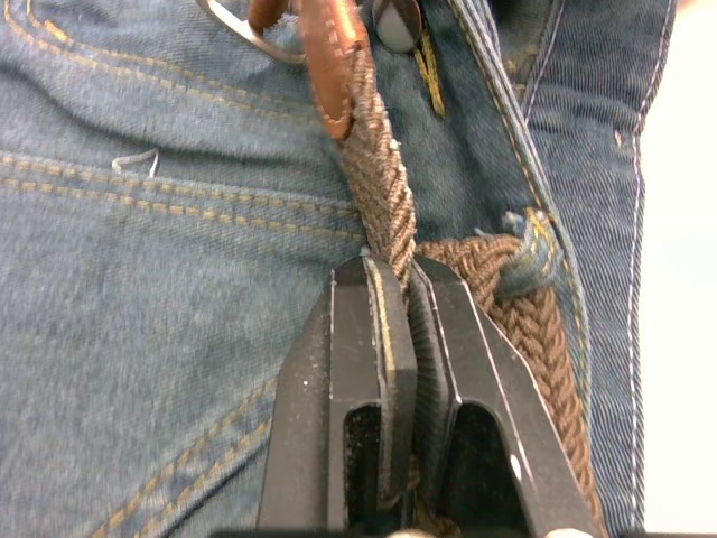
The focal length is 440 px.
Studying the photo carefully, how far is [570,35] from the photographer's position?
131 mm

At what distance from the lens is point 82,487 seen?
0.088m

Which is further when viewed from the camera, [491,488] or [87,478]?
[87,478]

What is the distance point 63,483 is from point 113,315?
0.035 m

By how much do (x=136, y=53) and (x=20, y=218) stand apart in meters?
0.059

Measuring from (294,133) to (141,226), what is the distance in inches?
1.82

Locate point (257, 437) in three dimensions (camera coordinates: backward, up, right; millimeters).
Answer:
(-91, -35, -20)

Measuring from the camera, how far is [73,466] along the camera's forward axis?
89 mm

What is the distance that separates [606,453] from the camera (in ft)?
0.324

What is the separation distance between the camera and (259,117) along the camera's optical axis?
12.4 cm

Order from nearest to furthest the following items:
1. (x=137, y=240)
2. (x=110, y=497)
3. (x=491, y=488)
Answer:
(x=491, y=488) < (x=110, y=497) < (x=137, y=240)

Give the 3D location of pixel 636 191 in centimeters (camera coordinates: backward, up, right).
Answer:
(-12.9, 2.3, 8.5)

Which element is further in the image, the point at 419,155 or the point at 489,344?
the point at 419,155

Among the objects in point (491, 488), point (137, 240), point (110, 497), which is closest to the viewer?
point (491, 488)

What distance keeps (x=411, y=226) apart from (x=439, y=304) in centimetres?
1.8

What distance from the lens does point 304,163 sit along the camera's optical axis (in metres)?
0.116

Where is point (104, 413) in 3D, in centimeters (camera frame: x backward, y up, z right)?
(-9.3, -3.1, -5.3)

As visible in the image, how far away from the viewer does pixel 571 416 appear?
0.085m

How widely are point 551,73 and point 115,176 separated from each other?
0.127 m

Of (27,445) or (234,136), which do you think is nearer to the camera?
(27,445)

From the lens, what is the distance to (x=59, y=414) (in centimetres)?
9.2

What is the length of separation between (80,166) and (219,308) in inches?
2.24

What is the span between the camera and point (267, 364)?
9.8 centimetres
